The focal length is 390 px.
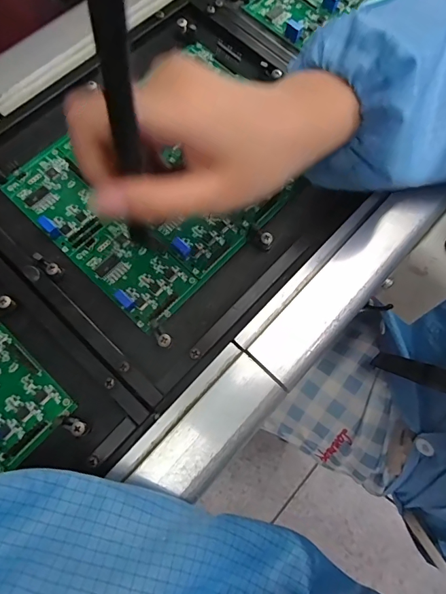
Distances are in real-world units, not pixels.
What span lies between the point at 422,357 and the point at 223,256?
11.54 inches

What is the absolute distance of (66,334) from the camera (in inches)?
9.77

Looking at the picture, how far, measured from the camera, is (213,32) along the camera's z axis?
0.323 m

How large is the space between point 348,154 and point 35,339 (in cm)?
22.1

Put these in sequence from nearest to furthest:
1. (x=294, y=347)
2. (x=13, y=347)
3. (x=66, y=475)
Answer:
(x=66, y=475) < (x=13, y=347) < (x=294, y=347)

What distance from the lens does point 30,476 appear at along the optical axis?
0.627 ft

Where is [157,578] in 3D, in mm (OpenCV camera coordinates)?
(-29, 125, 181)

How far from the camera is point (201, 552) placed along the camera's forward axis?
196 millimetres

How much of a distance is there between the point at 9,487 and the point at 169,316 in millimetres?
125

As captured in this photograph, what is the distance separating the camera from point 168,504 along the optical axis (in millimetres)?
212

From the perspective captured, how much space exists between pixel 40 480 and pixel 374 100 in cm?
24.8

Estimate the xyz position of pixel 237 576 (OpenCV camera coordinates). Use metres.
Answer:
(0.008, 0.145, 0.211)

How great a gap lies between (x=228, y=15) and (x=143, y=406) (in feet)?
1.059

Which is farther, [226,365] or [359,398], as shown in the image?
[359,398]

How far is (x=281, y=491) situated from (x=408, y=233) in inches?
32.51

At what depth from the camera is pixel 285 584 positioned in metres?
0.218

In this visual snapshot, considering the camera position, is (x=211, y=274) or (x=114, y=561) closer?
(x=114, y=561)

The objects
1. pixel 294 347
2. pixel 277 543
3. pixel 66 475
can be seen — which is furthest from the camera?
pixel 294 347

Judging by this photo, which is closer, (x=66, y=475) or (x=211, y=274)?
(x=66, y=475)

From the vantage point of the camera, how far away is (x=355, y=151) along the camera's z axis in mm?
214

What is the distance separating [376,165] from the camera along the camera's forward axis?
0.684 feet

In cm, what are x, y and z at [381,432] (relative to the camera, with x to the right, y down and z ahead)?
(18.4, 15.7, 46.1)

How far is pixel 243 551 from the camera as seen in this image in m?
0.212
